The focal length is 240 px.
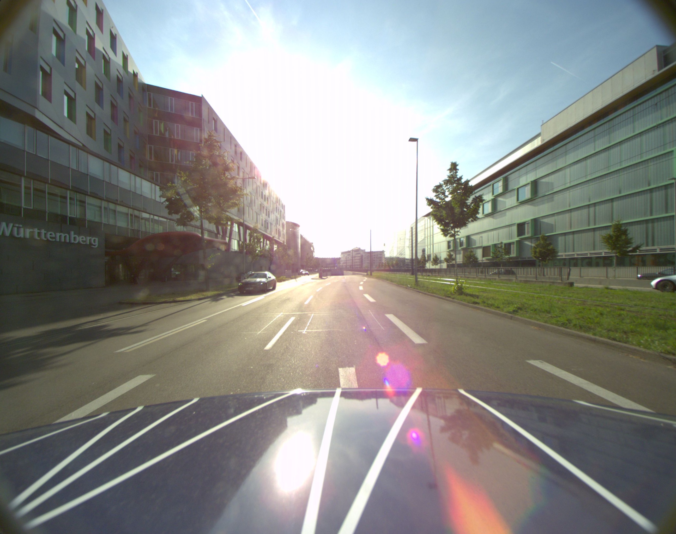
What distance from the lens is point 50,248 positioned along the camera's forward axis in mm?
16602

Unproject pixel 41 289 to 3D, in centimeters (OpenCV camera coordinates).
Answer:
(-2016, 136, 1605)

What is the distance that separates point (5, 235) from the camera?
46.7ft

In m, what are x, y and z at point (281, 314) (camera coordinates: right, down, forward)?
(-2.19, 1.69, 9.05)

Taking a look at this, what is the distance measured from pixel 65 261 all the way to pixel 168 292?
7395 millimetres

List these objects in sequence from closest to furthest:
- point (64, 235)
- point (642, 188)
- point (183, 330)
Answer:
1. point (183, 330)
2. point (64, 235)
3. point (642, 188)

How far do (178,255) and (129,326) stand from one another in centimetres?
2583

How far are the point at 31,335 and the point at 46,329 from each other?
29.7 inches

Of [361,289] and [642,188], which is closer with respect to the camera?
[361,289]

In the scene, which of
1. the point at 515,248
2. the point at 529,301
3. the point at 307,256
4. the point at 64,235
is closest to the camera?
the point at 529,301

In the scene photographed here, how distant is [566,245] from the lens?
38.8 metres

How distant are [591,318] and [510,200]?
184 feet

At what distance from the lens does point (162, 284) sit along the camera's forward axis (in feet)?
84.2

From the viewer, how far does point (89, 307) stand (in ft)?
37.0

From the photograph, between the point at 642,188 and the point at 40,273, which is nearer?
the point at 40,273

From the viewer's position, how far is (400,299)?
1203 cm

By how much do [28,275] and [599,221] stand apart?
6064 centimetres

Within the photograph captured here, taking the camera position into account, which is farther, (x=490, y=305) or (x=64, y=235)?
(x=64, y=235)

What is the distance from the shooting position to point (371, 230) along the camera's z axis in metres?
47.6

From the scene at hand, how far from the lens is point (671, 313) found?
7525 millimetres

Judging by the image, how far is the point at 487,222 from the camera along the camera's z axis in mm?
59014

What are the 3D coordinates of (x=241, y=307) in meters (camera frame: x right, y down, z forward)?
(-4.56, 1.73, 11.02)

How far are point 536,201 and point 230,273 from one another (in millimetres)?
59269
